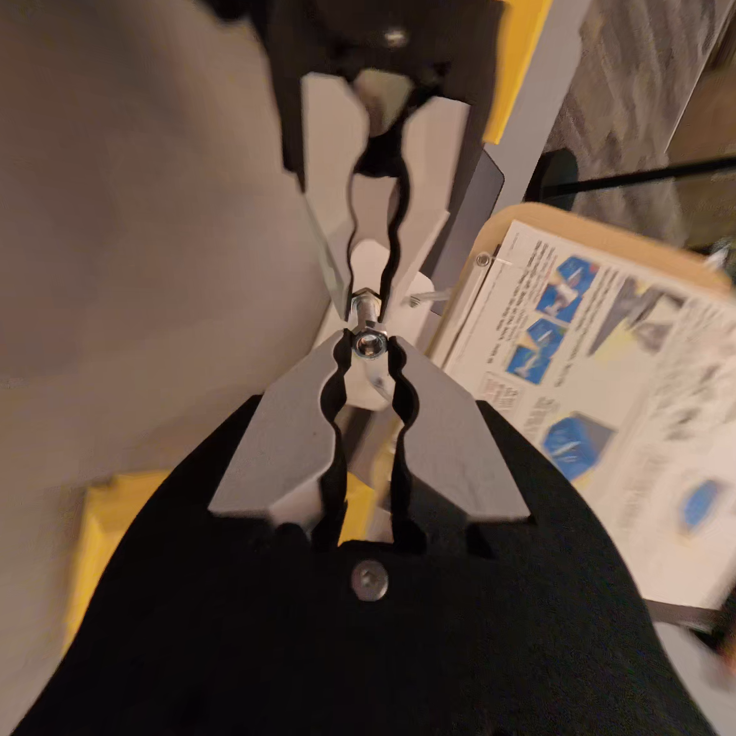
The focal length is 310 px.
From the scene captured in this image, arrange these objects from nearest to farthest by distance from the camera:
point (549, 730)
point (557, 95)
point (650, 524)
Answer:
point (549, 730) < point (650, 524) < point (557, 95)

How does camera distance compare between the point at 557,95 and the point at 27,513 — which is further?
the point at 557,95

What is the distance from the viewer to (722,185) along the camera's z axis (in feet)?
8.087

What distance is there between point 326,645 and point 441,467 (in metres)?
0.041

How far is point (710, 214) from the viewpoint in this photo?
9.117 feet

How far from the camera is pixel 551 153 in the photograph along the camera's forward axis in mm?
1521

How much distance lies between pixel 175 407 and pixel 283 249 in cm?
21.4

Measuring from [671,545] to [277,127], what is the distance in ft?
1.880

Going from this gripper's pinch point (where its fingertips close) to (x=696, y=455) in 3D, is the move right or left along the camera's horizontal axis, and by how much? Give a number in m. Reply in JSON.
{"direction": "right", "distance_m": 0.307}

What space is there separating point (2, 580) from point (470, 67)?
54.2 centimetres

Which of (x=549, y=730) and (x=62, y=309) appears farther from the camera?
(x=62, y=309)

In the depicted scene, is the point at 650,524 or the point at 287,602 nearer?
the point at 287,602

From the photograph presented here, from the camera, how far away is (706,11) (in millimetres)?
2049

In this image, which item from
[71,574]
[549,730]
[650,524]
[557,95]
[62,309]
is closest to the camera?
[549,730]

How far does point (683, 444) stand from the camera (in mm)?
286

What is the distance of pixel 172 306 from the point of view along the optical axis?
31.1cm

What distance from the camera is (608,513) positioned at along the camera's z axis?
11.50 inches

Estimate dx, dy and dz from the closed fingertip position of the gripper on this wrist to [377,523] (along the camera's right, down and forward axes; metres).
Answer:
(0.019, 0.319, 0.453)

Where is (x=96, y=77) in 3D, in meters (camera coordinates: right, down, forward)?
(-0.211, -0.226, 0.240)

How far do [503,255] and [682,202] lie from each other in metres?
3.909

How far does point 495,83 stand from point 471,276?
16.6 centimetres

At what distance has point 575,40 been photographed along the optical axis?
521 mm

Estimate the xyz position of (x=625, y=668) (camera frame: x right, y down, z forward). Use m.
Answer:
(0.034, 0.040, 0.041)

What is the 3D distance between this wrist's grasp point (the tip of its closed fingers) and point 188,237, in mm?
257

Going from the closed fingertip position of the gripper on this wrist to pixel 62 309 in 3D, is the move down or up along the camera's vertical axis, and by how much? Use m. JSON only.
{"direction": "up", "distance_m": 0.036}

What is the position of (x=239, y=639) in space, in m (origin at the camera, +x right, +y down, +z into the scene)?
(-0.018, 0.038, 0.043)

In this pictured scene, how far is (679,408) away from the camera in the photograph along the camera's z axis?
11.15 inches
